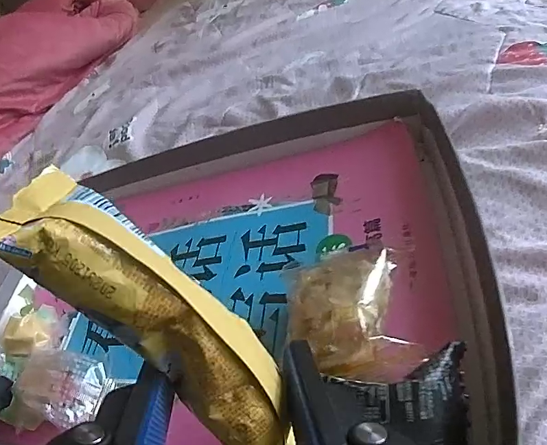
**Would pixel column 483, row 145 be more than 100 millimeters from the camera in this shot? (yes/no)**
Yes.

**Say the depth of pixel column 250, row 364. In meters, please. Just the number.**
0.093

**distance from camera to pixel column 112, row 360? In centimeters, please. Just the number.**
21.4

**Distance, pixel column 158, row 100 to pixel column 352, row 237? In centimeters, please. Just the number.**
35.9

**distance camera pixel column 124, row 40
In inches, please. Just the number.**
36.1

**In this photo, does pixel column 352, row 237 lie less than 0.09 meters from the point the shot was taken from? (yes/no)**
No.

